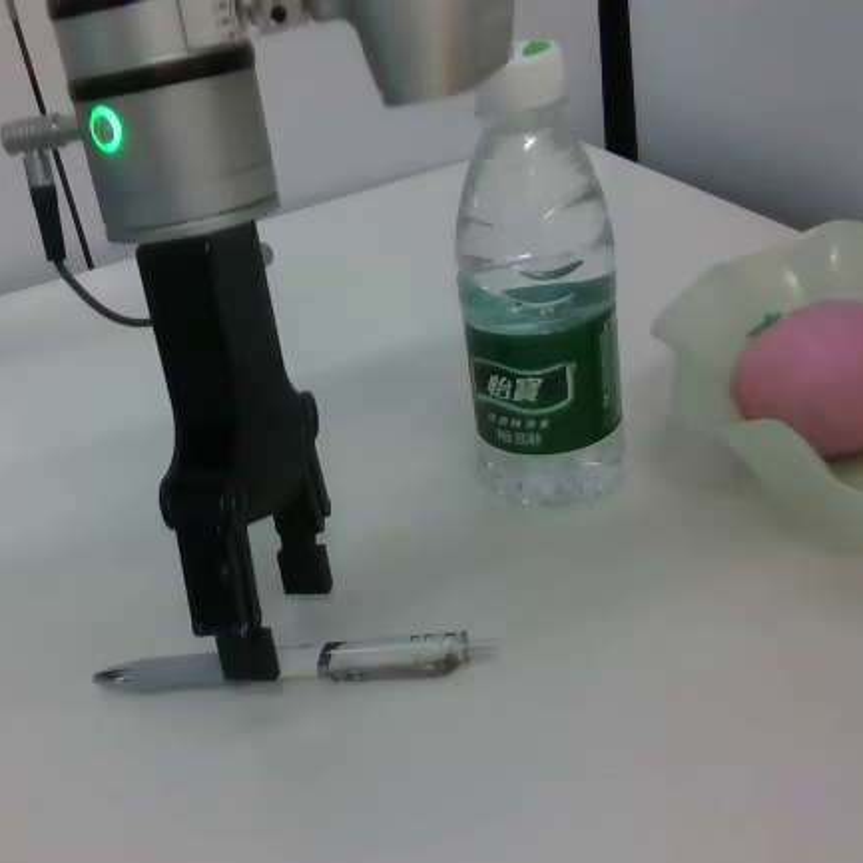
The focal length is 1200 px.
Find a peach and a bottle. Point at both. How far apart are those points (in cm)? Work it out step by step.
Peach: at (822, 377), depth ≈ 45.6 cm
Bottle: at (541, 299), depth ≈ 44.3 cm
Gap across the image ≈ 11.1 cm
Depth gap = 45.6 - 44.3 = 1.3 cm
Total distance = √(gap across the image² + depth gap²) = √(11.1² + 1.3²) = 11.2 cm
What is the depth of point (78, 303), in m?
0.800
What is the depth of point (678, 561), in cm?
45.5
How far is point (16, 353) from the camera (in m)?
0.746
